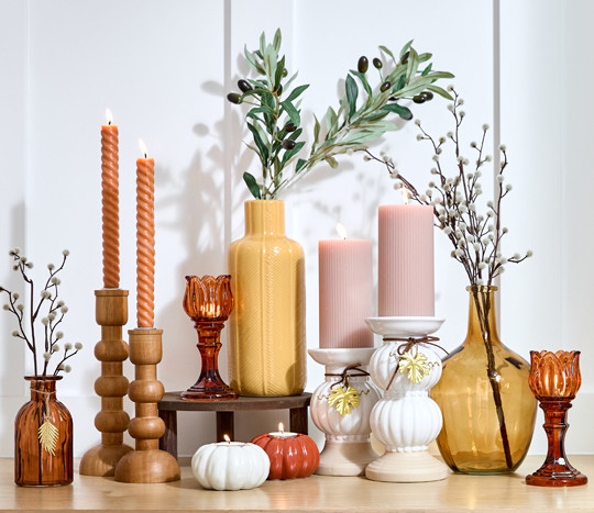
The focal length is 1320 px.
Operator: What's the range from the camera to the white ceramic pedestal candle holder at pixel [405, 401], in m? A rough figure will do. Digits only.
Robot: 1.87
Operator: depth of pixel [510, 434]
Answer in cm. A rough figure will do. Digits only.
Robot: 192
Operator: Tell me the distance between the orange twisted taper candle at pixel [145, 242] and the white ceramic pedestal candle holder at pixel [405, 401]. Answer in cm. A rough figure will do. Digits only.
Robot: 44
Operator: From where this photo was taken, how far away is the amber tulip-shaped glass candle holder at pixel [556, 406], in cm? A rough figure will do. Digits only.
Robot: 184
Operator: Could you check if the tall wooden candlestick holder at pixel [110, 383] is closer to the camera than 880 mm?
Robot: No.
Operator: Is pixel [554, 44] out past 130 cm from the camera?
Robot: Yes.
